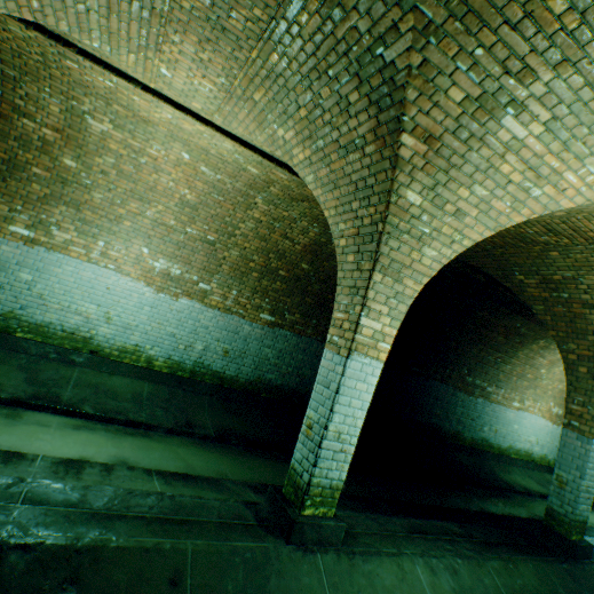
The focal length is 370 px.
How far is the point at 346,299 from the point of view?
4014 millimetres

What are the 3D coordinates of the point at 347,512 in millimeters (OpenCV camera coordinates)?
(623, 2651, 4584)

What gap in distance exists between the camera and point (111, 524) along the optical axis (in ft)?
9.55

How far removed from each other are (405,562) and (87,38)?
652 cm

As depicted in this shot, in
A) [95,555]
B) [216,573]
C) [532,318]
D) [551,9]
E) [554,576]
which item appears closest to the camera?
[551,9]

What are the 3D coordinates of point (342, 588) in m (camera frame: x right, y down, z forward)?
(0.41, 2.60, 3.33)

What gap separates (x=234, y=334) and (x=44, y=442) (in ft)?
13.6

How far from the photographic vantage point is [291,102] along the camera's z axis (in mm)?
3898

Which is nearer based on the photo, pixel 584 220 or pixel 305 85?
pixel 305 85

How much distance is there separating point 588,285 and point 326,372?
4667mm

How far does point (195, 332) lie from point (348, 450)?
5.07 metres

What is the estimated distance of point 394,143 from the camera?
3.13m

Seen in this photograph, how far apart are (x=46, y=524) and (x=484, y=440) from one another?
13.0m

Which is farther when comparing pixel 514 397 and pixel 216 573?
pixel 514 397

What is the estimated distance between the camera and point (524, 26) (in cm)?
239

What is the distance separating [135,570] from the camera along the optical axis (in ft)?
8.70

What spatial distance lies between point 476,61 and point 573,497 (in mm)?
6629

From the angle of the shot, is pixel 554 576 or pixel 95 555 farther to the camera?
pixel 554 576

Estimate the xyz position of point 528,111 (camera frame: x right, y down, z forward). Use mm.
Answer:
(1862, -1498, 2908)

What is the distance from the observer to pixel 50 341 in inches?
270

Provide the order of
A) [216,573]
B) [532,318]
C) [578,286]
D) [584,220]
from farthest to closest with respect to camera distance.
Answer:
1. [532,318]
2. [578,286]
3. [584,220]
4. [216,573]

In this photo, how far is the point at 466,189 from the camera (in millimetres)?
3470

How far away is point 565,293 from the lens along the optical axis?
19.9 ft
